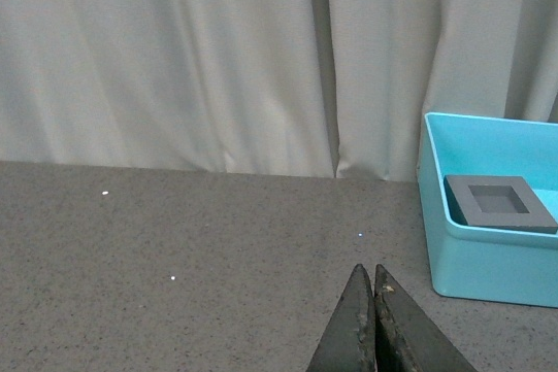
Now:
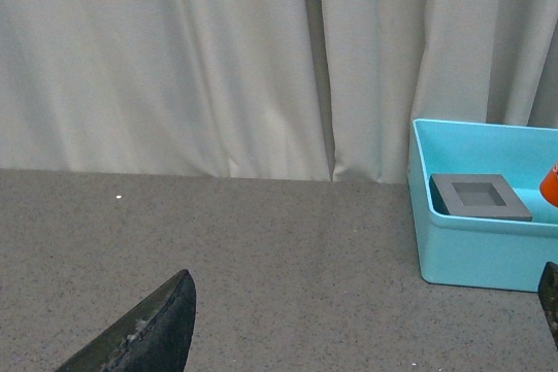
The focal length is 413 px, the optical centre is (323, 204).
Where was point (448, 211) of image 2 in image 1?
[465, 220]
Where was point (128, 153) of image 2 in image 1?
[116, 145]
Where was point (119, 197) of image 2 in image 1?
[105, 193]
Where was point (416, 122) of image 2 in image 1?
[428, 116]
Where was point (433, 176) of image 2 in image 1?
[448, 178]
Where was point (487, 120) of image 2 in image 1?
[506, 113]
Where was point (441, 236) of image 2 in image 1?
[458, 248]
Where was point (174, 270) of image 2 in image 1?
[163, 277]
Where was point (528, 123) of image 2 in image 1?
[550, 117]
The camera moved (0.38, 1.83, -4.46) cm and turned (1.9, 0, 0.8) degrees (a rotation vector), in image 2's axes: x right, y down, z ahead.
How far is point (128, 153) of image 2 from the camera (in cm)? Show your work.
Same point in image 1: (116, 145)
Lens distortion: small
Corrected for the turn = (116, 145) rotated by (-1.9, 0, -0.8) degrees = (116, 162)
Disparity in x = 116 - 128 = -12 px
Pixels from centre = 116 - 323 = -207 px
Depth = (focal length * move right - pixels from centre * move ahead) / disparity = (413 * 0.38 - (-207) * (-4.46)) / (-12) = (156.94 - 923.22) / (-12) = -766.28 / (-12) = 63.9 cm
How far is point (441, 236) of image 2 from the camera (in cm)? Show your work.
Same point in image 1: (458, 248)
Lens distortion: small
Corrected for the turn = (458, 248) rotated by (-1.9, 0, -0.8) degrees = (459, 260)
Disparity in y = 260 - 236 = 24 px
Pixels from centre = 260 - 204 = 56 px
Depth = (focal length * move down - pixels from centre * move ahead) / disparity = (413 * 1.83 - 56 * (-4.46)) / 24 = (755.79 - (-249.76)) / 24 = 1005.55 / 24 = 41.9 cm
